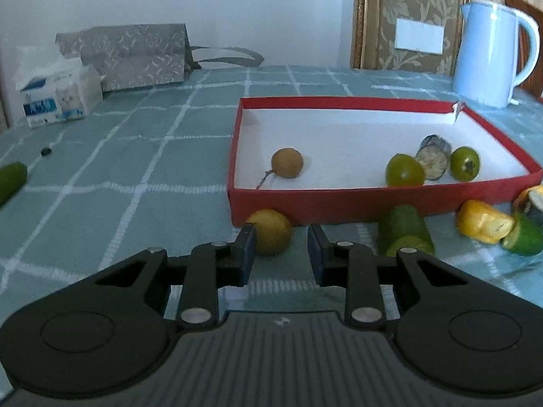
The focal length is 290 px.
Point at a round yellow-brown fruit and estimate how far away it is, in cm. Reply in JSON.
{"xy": [272, 227], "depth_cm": 16.8}
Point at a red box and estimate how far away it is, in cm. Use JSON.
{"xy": [322, 204], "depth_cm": 19.3}
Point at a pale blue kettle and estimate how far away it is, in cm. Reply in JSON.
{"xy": [486, 63], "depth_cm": 48.9}
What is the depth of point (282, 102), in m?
0.35
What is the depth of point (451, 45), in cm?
75.4
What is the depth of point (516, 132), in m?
0.39
